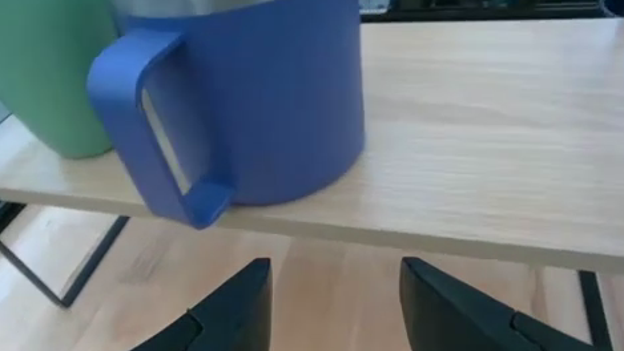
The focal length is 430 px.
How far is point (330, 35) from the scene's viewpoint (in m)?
0.165

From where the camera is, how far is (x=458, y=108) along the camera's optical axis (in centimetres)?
23.8

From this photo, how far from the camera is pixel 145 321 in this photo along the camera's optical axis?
0.329 m

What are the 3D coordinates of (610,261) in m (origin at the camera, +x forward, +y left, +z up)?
(0.164, -0.113, -0.033)

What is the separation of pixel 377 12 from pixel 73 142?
1.622 ft

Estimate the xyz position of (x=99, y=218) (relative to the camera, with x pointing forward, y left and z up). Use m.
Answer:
(0.420, 0.213, -0.043)

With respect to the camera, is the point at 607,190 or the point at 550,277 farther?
the point at 550,277

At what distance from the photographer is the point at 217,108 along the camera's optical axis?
16.3 cm

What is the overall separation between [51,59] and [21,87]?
0.90 inches

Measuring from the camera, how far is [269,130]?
0.566 ft

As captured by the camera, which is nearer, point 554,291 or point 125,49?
point 125,49

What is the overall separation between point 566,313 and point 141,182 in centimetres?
29.0

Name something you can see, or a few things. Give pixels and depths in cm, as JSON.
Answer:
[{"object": "lavender-grey mug", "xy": [256, 81], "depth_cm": 15.8}]

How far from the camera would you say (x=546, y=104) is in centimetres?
23.1

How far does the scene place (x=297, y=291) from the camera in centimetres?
33.3

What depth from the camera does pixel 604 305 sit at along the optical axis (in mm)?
296

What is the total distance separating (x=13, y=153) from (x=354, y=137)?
21.3 cm
